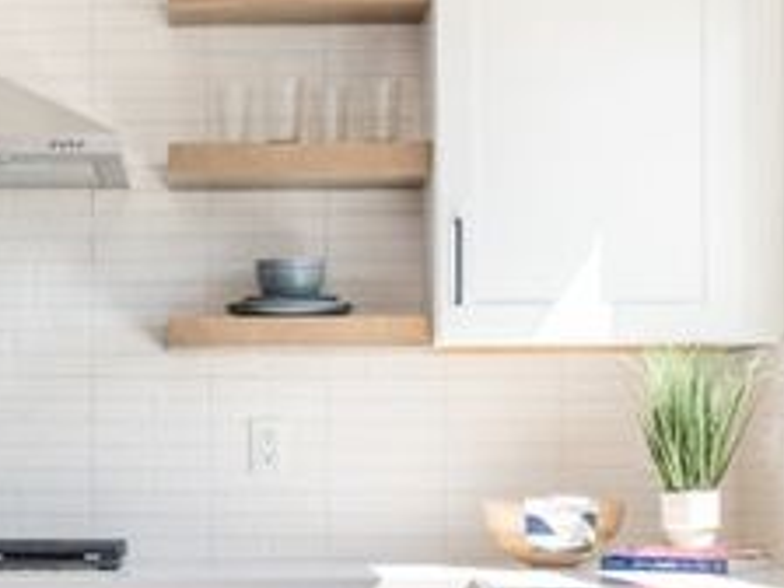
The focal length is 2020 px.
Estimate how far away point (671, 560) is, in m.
3.416
